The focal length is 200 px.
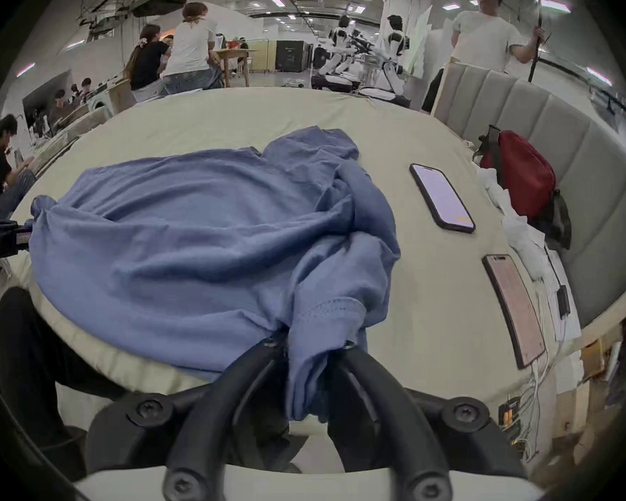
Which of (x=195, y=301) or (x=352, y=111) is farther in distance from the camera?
(x=352, y=111)

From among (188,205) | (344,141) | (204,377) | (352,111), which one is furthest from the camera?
(352,111)

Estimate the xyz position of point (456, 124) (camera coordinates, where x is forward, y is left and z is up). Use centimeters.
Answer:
(60.3, -61.4, 52.9)

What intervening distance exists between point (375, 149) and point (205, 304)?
390mm

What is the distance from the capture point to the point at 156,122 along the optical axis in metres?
0.427

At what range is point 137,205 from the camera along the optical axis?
0.190 m

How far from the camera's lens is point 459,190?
304 mm

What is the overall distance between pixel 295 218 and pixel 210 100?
29.81 inches

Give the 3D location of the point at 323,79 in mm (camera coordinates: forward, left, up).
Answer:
(2514, -172, 2782)

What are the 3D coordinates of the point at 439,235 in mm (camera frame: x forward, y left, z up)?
(231, -166, 19)

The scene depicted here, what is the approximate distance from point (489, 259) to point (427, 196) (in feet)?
0.436

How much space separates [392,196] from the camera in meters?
0.265

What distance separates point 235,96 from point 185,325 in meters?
0.842

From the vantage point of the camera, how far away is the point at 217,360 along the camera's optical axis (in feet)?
0.387

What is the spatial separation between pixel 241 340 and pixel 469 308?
223mm

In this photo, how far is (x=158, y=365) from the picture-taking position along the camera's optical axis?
0.113 m

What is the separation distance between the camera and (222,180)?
0.230 meters

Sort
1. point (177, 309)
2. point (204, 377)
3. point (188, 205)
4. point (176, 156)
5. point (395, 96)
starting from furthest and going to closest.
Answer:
point (395, 96) > point (176, 156) > point (188, 205) > point (177, 309) > point (204, 377)

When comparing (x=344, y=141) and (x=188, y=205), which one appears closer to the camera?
(x=188, y=205)

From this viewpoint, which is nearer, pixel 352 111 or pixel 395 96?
pixel 352 111

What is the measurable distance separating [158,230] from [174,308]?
8.7 centimetres

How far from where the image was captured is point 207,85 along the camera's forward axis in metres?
1.050

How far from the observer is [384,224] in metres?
0.156
